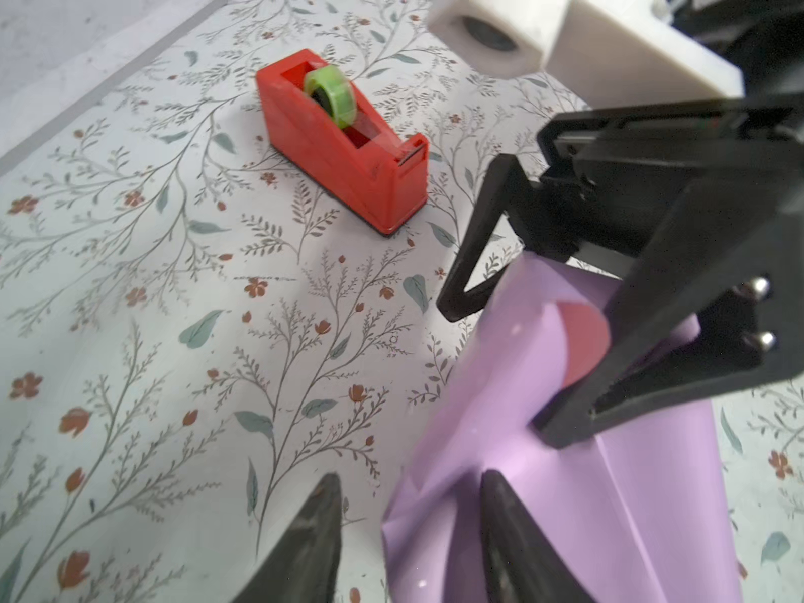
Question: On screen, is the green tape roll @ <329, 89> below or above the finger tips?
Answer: Above

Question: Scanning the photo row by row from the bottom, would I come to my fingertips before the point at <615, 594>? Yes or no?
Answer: No

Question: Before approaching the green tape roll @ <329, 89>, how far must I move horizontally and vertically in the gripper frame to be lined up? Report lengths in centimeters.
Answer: Left 7.1 cm; up 10.5 cm

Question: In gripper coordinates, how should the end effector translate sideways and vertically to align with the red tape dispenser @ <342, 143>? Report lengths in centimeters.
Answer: Left 6.1 cm; up 7.0 cm

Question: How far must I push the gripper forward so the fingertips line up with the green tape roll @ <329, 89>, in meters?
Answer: 0.239 m

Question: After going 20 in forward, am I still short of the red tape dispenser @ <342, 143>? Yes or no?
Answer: No

